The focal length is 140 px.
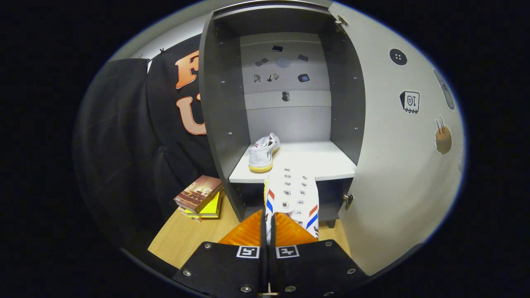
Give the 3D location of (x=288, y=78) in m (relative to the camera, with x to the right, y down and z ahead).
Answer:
(0.079, -0.341, 0.446)

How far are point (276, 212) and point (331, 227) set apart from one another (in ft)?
1.560

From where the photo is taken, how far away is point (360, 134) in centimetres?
29.0

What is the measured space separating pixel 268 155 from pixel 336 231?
45.8 cm

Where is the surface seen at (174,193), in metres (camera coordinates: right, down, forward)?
(-0.746, 0.354, 0.837)

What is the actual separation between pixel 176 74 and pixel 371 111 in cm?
97.2

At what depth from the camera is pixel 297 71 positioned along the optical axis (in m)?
0.430

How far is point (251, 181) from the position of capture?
1.091 feet

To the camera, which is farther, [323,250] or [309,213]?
[309,213]

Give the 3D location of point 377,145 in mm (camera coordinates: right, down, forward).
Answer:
(214, -22, 204)

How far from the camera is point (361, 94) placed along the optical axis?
0.803 ft

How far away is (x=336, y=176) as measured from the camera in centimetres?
31.1

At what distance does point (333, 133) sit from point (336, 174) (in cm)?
25.2

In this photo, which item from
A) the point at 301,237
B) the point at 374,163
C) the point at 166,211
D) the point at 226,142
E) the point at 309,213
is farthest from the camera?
the point at 166,211

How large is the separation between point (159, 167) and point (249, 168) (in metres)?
0.835

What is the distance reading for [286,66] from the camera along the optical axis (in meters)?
0.425

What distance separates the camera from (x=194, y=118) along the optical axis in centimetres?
71.1

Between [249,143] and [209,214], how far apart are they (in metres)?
0.405

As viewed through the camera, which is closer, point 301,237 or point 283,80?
point 301,237

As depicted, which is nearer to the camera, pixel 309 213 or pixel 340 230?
pixel 309 213

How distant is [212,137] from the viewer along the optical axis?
0.904 ft

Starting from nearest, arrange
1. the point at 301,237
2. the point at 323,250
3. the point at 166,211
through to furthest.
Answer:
the point at 323,250 < the point at 301,237 < the point at 166,211

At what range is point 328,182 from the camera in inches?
21.57
